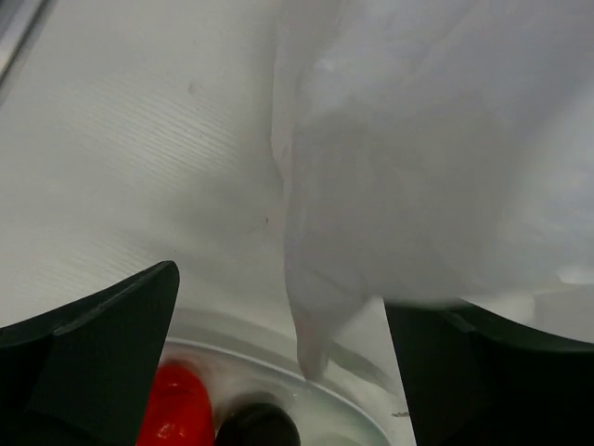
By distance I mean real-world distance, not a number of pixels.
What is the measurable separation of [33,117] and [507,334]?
29.4 centimetres

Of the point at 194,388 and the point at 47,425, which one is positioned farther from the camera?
the point at 194,388

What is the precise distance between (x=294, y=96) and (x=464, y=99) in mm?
136

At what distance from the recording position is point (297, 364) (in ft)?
0.96

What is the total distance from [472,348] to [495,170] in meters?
0.27

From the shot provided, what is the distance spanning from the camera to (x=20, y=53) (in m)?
0.24

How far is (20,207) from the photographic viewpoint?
0.24 metres

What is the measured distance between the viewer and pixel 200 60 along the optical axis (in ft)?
0.87

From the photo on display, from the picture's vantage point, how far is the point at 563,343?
0.07 meters

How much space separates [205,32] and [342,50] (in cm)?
10.3

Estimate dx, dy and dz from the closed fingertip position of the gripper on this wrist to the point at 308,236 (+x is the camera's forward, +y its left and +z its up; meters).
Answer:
(0.135, -0.018, 0.011)

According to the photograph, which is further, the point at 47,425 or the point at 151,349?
the point at 151,349

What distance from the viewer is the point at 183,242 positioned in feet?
0.90

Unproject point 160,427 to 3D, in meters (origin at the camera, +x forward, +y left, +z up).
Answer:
(0.221, 0.082, -0.122)

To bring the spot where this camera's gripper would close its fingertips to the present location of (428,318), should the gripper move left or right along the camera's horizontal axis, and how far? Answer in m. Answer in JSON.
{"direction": "right", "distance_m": 0.043}

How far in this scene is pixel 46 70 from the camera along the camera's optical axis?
0.24 metres

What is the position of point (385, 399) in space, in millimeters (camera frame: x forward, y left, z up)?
(324, -83, -153)

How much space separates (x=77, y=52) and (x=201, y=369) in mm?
243

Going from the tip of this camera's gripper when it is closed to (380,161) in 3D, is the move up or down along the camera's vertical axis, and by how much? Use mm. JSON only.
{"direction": "up", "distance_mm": 69}

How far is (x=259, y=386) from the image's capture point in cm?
28.6

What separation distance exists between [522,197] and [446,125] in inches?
3.68

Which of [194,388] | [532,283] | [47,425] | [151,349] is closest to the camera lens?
[47,425]

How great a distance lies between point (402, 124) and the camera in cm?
27.8

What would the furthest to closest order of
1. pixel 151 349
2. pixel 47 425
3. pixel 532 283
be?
pixel 532 283 → pixel 151 349 → pixel 47 425

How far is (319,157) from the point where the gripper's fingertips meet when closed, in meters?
0.14

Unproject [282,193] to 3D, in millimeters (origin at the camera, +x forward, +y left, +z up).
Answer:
(290, 8, 28)

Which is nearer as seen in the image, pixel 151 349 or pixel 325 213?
pixel 151 349
